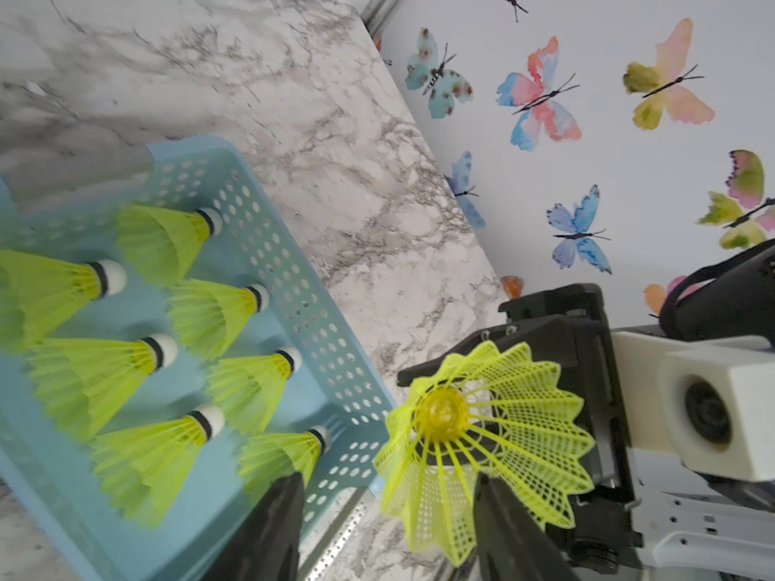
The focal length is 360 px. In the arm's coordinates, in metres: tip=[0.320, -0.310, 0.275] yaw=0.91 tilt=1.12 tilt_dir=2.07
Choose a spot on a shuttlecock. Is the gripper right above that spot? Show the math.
Shuttlecock: at (27, 291)
Where the gripper would land: (177, 497)
Error right in the picture ≈ -0.116 m
Error up in the picture ≈ 0.104 m
Picture right, in the arm's axes = (cos(yaw), sin(yaw)) = (cos(0.91), sin(0.91)) = (0.614, 0.790)
Picture up, in the arm's axes = (-sin(yaw), cos(yaw)) = (-0.790, 0.614)
Move = error right × picture right + error up × picture up = -0.116 × (0.614, 0.790) + 0.104 × (-0.790, 0.614) = (-0.153, -0.028) m
New position = tip + move = (0.320, -0.310) + (-0.153, -0.028) = (0.167, -0.338) m
Length of the move = √((-0.153)² + (-0.028)²) = 0.156 m
Lined up (within 0.02 m)? 0.156 ≥ 0.02, so no
